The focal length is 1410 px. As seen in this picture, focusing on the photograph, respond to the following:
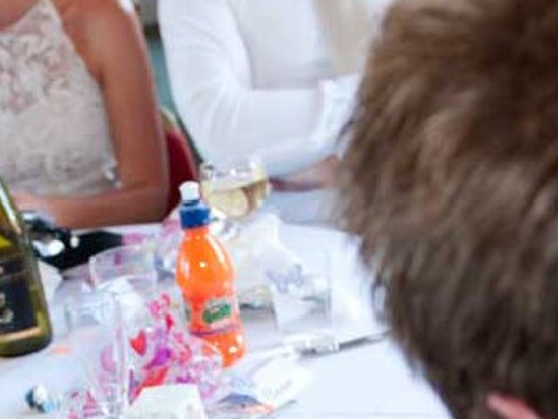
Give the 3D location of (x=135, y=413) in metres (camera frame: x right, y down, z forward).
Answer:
(-0.14, 0.20, 1.38)

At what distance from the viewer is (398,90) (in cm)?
69

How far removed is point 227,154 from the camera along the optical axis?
2.90m

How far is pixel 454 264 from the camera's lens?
2.21 ft

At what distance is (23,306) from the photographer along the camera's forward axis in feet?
6.07

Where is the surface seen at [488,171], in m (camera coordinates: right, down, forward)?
(0.09, -0.02, 0.65)

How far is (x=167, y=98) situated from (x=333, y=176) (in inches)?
246

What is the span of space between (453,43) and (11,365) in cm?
128

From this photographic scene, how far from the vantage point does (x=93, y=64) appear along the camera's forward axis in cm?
290

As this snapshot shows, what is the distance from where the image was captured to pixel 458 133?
65 cm

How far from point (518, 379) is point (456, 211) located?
9 cm

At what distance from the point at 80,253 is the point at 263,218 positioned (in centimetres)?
37

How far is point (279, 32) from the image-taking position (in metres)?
3.01

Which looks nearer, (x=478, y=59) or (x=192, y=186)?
(x=478, y=59)

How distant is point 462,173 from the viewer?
2.15 ft

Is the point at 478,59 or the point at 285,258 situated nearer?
the point at 478,59

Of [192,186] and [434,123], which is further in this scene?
[192,186]

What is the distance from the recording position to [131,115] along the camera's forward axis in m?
2.84

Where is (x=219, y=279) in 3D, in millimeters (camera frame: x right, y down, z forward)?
(-73, 84, 1691)

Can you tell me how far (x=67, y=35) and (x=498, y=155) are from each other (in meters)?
2.36

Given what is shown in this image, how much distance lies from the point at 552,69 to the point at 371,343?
1097 mm
